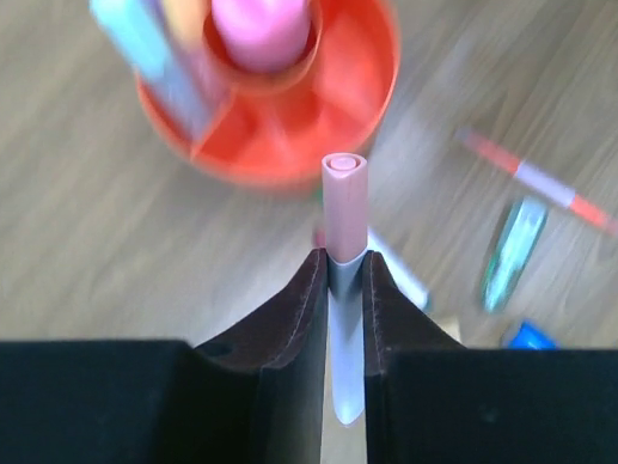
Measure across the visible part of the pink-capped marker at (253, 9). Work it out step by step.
Physical size ~ 4.4 cm
Edge pixels: (212, 9), (309, 9)
Size in pixels = 309 - 212 = 97 px
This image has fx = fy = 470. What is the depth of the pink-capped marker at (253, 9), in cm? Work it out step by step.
Depth = focal length * physical size / size in pixels = 470 * 4.4 / 97 = 21.3 cm
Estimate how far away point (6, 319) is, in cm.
32.9
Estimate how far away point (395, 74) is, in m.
0.269
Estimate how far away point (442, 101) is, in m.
0.369
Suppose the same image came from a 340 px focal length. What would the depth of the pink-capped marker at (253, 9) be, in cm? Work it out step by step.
Depth = focal length * physical size / size in pixels = 340 * 4.4 / 97 = 15.4 cm
